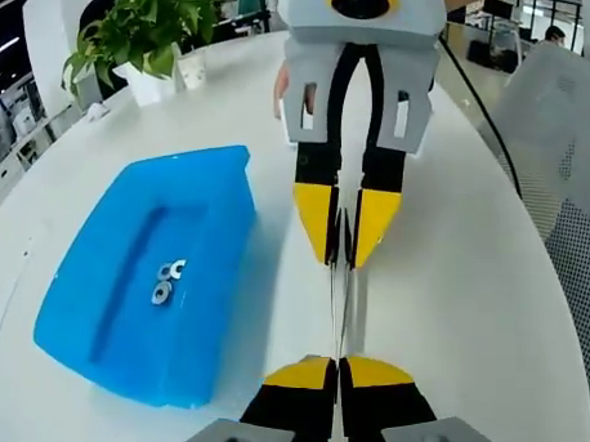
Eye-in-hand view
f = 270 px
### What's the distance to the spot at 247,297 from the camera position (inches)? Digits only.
6.5

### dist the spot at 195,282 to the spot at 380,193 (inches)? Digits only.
4.0

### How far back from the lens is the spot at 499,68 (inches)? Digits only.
124.9

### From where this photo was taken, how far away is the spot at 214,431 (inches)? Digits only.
2.0

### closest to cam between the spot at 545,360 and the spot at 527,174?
spot at 545,360

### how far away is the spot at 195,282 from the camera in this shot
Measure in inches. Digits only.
4.8

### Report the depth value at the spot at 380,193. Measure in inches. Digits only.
5.3

